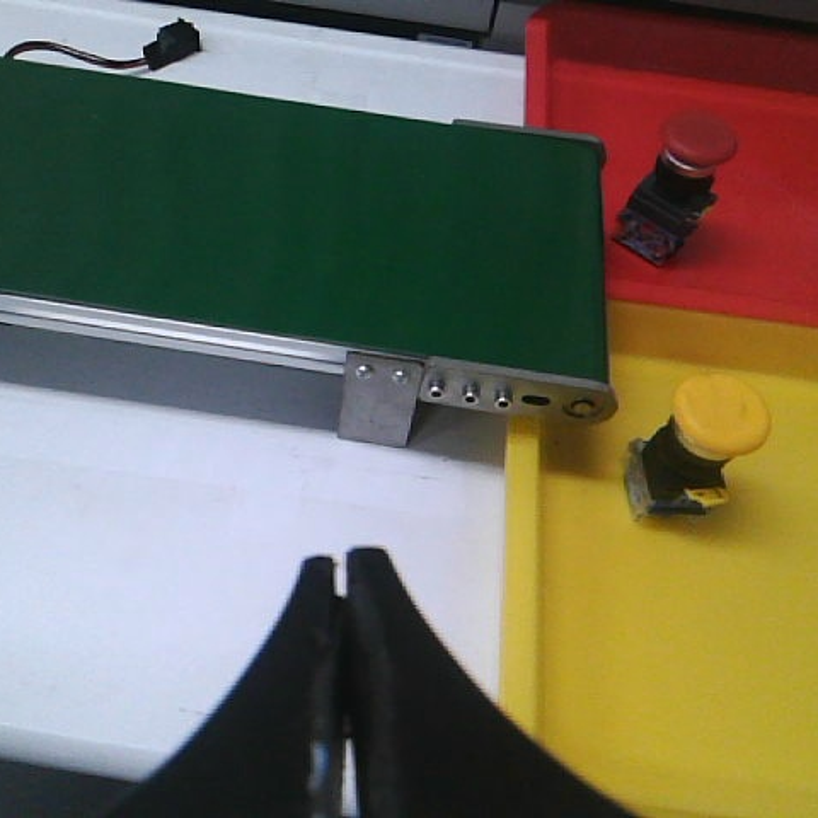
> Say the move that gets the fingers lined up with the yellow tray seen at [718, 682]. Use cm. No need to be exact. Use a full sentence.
Lining the jaws up with the yellow tray seen at [718, 682] requires a translation of 15 centimeters to the right and 16 centimeters down.
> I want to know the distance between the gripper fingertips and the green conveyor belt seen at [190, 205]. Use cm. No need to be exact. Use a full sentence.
Measured from the fingertips, the green conveyor belt seen at [190, 205] is 30 centimeters away.
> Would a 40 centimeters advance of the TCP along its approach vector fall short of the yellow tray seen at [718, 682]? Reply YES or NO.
NO
